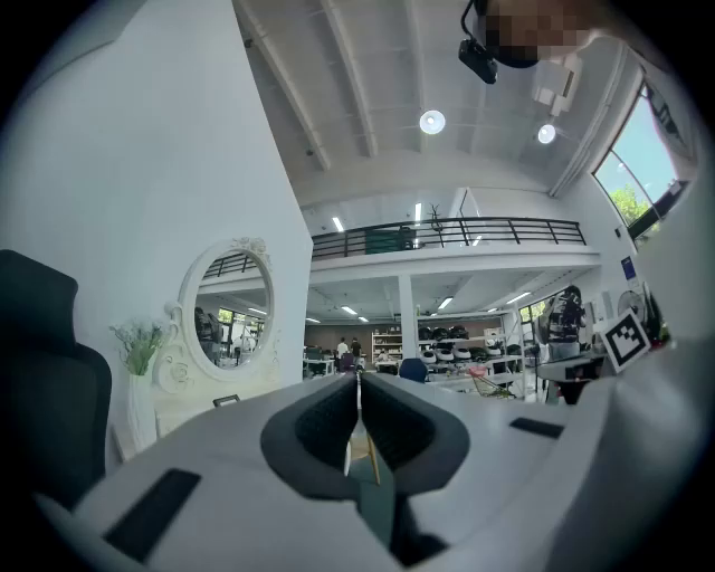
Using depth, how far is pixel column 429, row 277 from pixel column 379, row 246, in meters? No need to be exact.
1.28 meters.
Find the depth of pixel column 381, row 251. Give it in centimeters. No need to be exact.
361 centimeters.
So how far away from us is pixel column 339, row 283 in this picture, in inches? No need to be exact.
145 inches.
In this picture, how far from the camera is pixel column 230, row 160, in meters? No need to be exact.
0.61 meters.
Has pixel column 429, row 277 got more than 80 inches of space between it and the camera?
Yes.
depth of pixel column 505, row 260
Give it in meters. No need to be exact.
2.77 meters.
